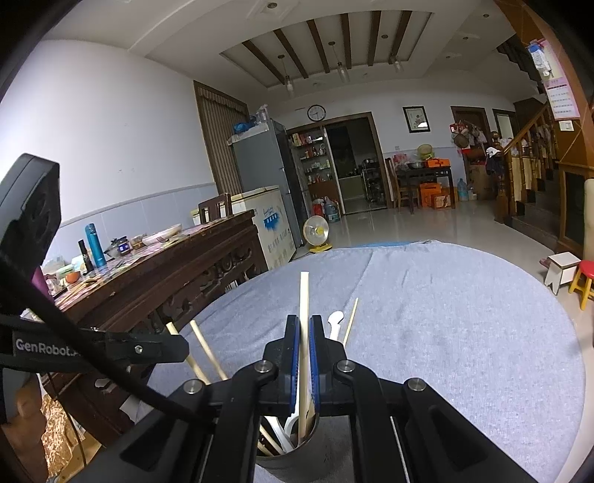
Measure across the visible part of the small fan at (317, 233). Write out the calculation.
True size ≈ 30.6 cm
Edges: (304, 237), (328, 230)
Apparent size = √((328 - 304)² + (237 - 230)²) = 25 px
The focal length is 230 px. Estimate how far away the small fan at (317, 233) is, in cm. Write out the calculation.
Distance from the camera = focal length × true size / apparent size = 230 × 30.6 / 25 = 281.5 cm
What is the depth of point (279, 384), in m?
0.072
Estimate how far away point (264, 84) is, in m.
2.947
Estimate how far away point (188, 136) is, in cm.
193.4
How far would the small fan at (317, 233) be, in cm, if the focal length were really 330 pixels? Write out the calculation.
Distance from the camera = focal length × true size / apparent size = 330 × 30.6 / 25 = 403.9 cm
